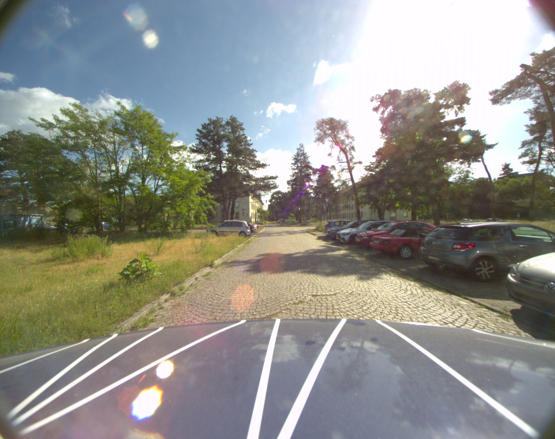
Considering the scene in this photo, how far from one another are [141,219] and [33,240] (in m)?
5.62

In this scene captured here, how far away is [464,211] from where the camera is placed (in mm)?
77402

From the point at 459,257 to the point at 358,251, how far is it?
5.07 m

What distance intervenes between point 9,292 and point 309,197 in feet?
173

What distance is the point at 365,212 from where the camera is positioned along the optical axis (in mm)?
68269

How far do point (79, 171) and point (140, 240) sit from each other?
793 centimetres

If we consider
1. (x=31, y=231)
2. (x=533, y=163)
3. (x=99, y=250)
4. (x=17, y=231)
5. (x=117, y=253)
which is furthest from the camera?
(x=533, y=163)

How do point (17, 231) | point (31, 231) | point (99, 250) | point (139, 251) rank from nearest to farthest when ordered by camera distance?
point (99, 250) → point (139, 251) → point (17, 231) → point (31, 231)

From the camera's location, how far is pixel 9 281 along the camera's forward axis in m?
5.20

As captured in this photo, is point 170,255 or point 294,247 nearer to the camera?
point 170,255

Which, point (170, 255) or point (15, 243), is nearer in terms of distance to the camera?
point (170, 255)

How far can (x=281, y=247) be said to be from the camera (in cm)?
1144

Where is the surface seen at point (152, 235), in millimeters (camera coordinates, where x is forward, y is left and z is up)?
(14211, 9188, -985)

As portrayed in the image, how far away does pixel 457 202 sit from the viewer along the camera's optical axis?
7731cm

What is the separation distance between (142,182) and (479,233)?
20370 millimetres

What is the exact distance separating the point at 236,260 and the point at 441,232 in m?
7.33

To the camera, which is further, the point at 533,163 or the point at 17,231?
the point at 533,163

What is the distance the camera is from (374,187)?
17.4 metres

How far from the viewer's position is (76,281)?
5187 millimetres

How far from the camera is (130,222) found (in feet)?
46.1

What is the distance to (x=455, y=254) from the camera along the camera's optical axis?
501cm

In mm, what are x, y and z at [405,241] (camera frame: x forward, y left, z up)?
(7483, -4877, -760)

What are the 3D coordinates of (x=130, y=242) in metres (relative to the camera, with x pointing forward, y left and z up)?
(11.87, 9.00, -1.27)
